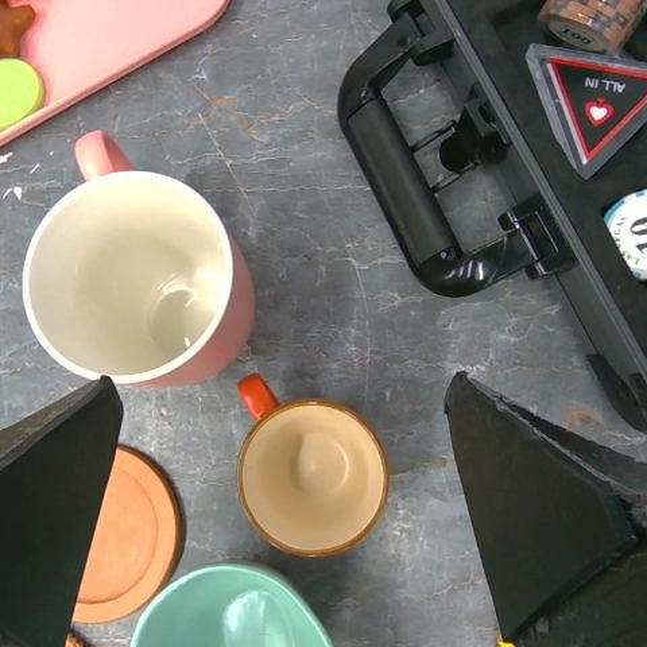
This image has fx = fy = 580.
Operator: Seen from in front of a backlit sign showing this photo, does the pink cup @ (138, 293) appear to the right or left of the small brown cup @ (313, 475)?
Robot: Left
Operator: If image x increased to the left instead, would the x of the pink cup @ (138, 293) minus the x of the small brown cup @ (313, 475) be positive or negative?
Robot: Positive
